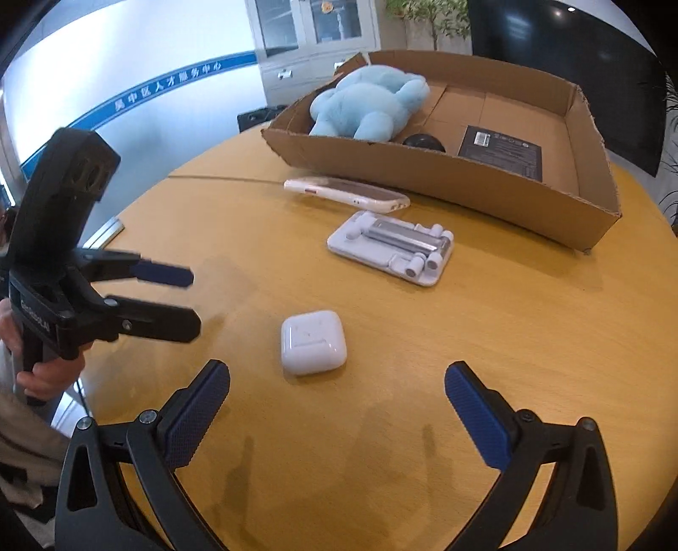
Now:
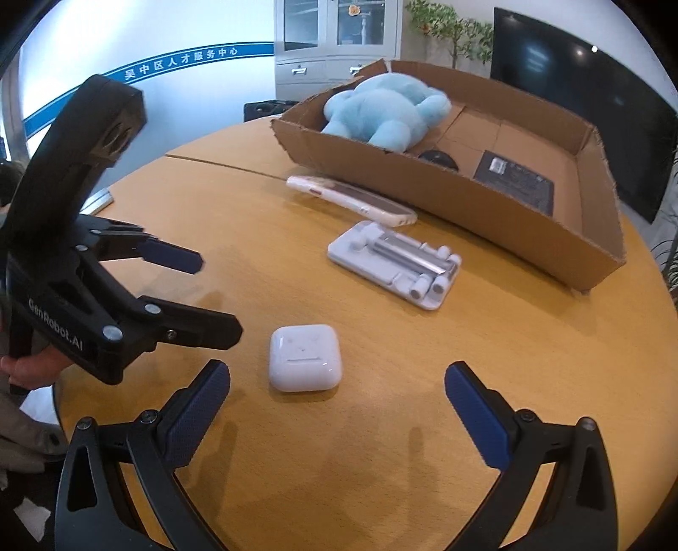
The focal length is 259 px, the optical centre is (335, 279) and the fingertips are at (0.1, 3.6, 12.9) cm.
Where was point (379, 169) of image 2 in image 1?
[366, 161]
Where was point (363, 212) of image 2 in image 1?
[356, 203]
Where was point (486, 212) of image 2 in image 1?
[474, 186]
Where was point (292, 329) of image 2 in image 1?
[299, 318]
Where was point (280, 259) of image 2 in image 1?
[284, 257]
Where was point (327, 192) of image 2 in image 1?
[321, 189]
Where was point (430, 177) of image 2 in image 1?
[415, 160]
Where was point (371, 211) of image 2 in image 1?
[364, 201]
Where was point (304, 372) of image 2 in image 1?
[311, 354]
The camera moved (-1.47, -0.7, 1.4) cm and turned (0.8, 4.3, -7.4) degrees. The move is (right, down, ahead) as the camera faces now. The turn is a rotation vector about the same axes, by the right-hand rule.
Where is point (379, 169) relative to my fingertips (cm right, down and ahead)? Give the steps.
Match in image 1: (366, 161)
Lens distortion: too large to triangulate
Depth ≈ 25.3 cm
Right of the camera ≈ 4.6 cm
Down from the camera ≈ -11.6 cm
From the fingertips = (right, down, depth) - fingertips = (4.6, -11.6, 25.3) - (0.1, 3.6, 12.9) = (4.5, -15.2, 12.4) cm
Between the fingers? no
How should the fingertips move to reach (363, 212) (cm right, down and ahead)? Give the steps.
Match in image 1: (356, 203)
Lens distortion: small
With the camera's turn undone = (356, 203) rotated by (-0.8, -4.3, 7.4) degrees = (346, 209)
Disparity in x = 346 - 363 = -17 px
Pixels from centre = 346 - 335 = 11 px
Depth = (focal length × move right - pixels from centre × move ahead) / disparity = (259 × (-1.47) - 11 × 1.4) / (-17) = (-380.73 - 15.4) / (-17) = -396.13 / (-17) = 23.3 cm
Right of the camera ≈ 2.6 cm
Down from the camera ≈ -6.2 cm
From the fingertips = (right, down, depth) - fingertips = (2.6, -6.2, 23.3) - (0.1, 3.6, 12.9) = (2.5, -9.8, 10.4) cm
Between the fingers? no
